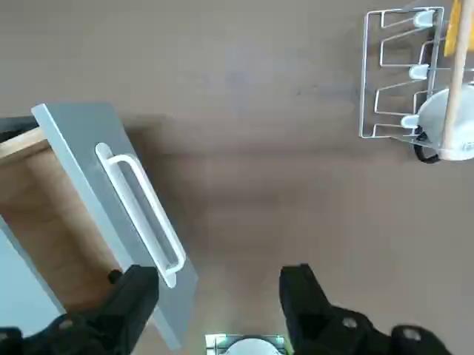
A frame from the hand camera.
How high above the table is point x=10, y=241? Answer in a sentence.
Point x=10, y=241 is 333 mm above the table.
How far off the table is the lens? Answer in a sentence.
The lens's height over the table is 589 mm.
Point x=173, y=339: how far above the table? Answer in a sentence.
Relative to the table, the height of point x=173, y=339 is 311 mm.
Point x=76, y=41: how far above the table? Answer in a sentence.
Point x=76, y=41 is 0 mm above the table.
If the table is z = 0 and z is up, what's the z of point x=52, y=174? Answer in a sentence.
Point x=52, y=174 is 183 mm above the table.
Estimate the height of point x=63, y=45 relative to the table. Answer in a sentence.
Point x=63, y=45 is 0 mm above the table.
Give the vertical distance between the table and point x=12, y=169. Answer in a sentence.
Measured up from the table, point x=12, y=169 is at 208 mm.
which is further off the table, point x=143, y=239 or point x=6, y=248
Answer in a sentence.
The one that's higher is point x=6, y=248.
